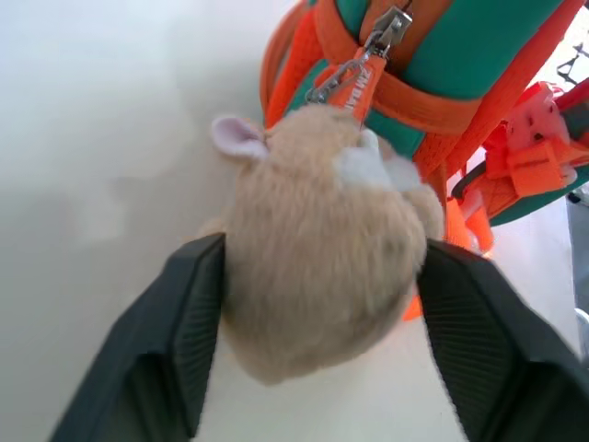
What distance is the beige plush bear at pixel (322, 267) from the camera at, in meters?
0.08m, roughly.
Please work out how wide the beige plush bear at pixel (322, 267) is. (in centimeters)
About 6cm.
